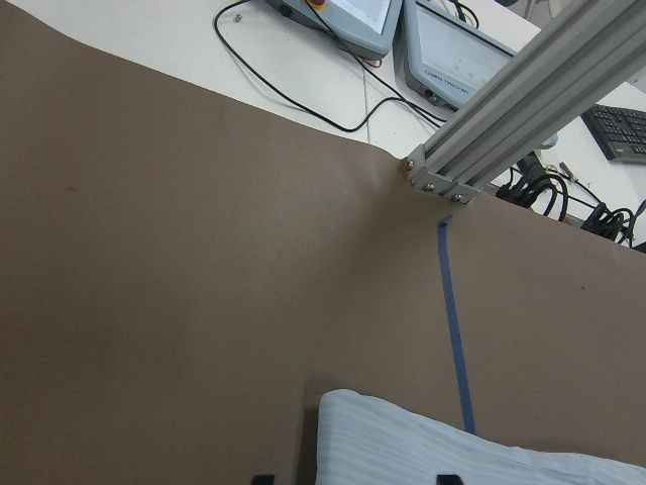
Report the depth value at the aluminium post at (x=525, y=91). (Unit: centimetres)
Maybe 32.2 centimetres.
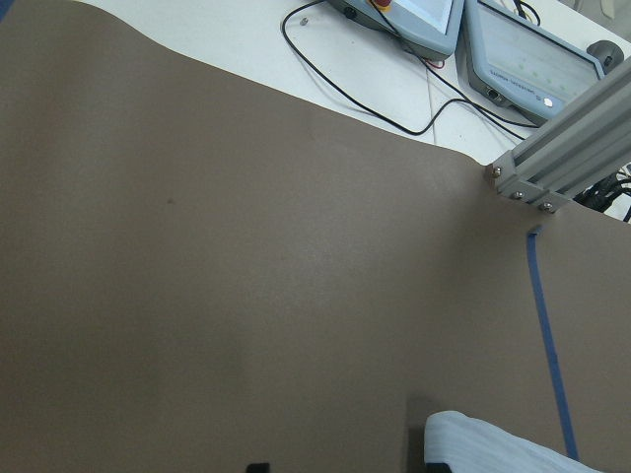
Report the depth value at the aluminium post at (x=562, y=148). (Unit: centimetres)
Maybe 33.6 centimetres.
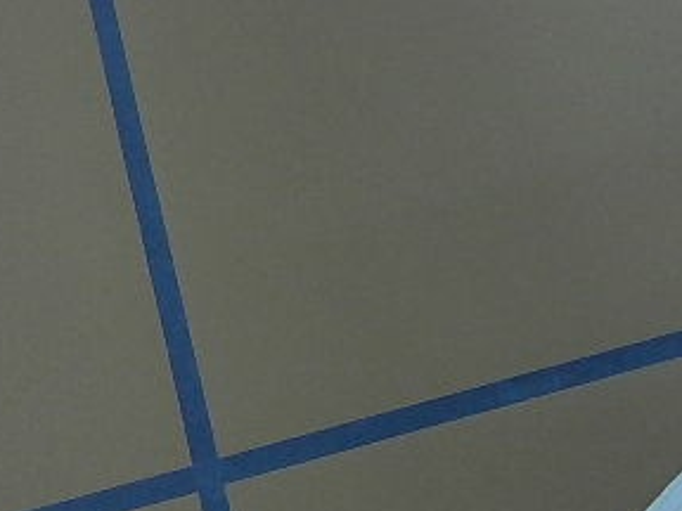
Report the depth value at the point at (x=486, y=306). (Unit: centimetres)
Maybe 43.9 centimetres.
